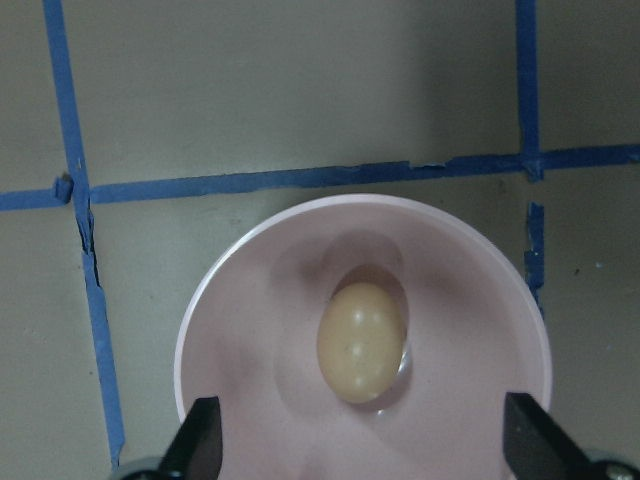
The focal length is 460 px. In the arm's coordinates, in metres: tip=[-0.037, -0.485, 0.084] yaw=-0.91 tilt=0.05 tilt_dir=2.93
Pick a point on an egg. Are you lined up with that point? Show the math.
Egg: at (363, 329)
Spot straight below the gripper: (354, 348)
Error right in the picture ≈ 0.004 m
Error up in the picture ≈ 0.008 m
Picture right, in the arm's axes = (cos(yaw), sin(yaw)) = (cos(-0.91), sin(-0.91)) = (0.614, -0.790)
Picture up, in the arm's axes = (-sin(yaw), cos(yaw)) = (0.790, 0.614)
Move = error right × picture right + error up × picture up = 0.004 × (0.614, -0.790) + 0.008 × (0.790, 0.614) = (0.009, 0.002) m
New position = tip + move = (-0.037, -0.485) + (0.009, 0.002) = (-0.028, -0.483) m
Distance to move = √(0.009² + 0.002²) = 0.009 m
Lined up (within 0.02 m)? 0.009 < 0.02, so yes
